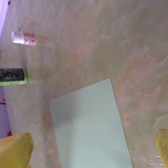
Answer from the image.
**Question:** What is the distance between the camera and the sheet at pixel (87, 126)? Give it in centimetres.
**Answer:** 23.5cm

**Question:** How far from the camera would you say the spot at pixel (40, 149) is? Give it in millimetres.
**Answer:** 401mm

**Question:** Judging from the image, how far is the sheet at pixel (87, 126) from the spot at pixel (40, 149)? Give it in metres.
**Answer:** 0.243m

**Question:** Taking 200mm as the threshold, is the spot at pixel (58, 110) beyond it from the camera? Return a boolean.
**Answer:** true

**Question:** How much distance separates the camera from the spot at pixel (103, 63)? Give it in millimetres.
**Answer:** 197mm

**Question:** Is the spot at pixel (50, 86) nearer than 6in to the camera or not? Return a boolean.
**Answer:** false

